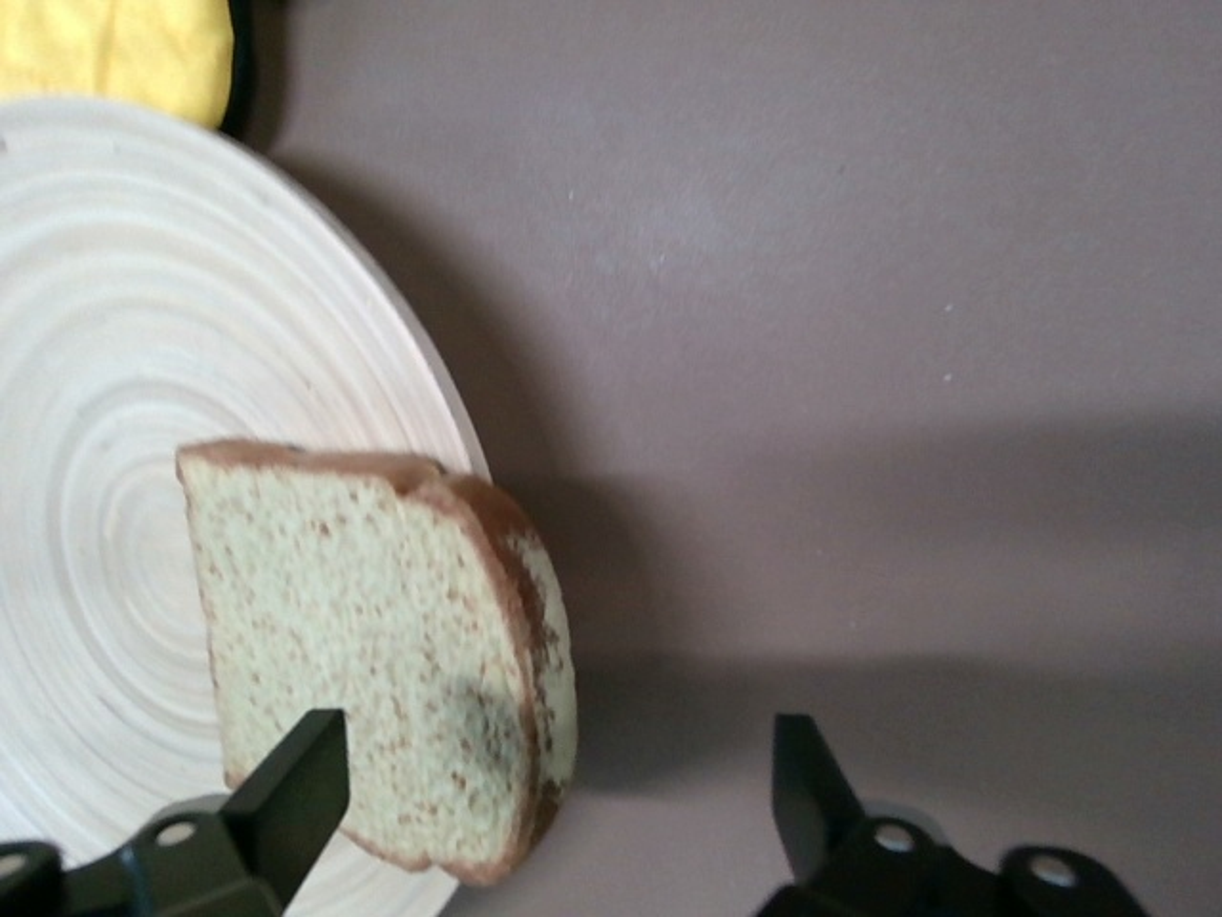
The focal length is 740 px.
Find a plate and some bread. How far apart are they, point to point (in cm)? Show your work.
Plate: pixel (188, 300), depth ≈ 23.2 cm
Bread: pixel (379, 587), depth ≈ 18.7 cm
Difference across the image ≈ 11.2 cm
Depth difference = 23.2 − 18.7 = 4.5 cm
Straight-line distance = √(difference across the image² + depth difference²) = √(11.2² + 4.5²) = 12.1 cm
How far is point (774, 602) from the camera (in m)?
0.206
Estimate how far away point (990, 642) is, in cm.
18.9
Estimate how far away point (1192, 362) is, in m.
0.165
